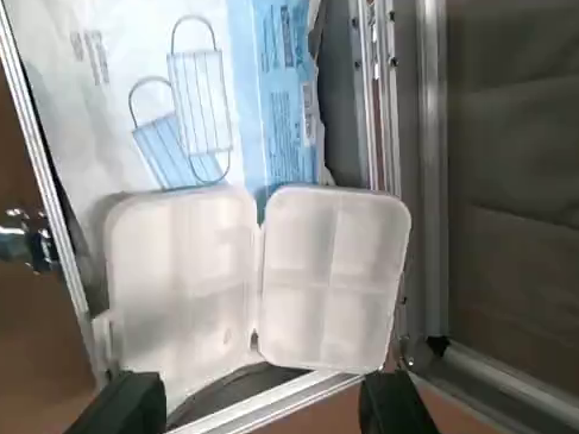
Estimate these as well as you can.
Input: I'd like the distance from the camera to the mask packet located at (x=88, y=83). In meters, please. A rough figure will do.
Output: 0.20 meters
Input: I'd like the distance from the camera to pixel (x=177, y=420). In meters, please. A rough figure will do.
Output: 0.24 meters
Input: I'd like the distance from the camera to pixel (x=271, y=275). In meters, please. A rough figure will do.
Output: 0.25 meters
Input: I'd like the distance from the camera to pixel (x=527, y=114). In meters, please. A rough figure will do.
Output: 0.20 meters
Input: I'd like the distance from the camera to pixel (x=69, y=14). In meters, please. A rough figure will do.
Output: 0.19 meters
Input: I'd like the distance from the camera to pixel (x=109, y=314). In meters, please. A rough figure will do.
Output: 0.20 meters
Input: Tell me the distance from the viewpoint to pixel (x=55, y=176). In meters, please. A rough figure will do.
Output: 0.19 meters
